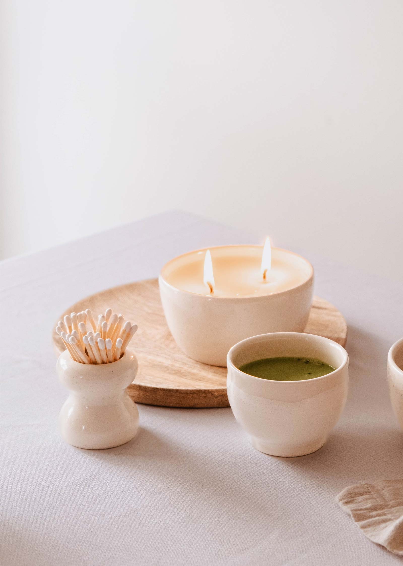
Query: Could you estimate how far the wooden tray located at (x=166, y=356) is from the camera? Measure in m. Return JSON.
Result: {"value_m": 0.854}
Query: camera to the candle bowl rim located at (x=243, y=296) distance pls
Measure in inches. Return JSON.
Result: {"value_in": 33.0}
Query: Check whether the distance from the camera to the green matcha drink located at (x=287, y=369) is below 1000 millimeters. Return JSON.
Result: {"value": true}
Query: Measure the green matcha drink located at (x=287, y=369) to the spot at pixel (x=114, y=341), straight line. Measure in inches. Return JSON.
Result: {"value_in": 5.2}
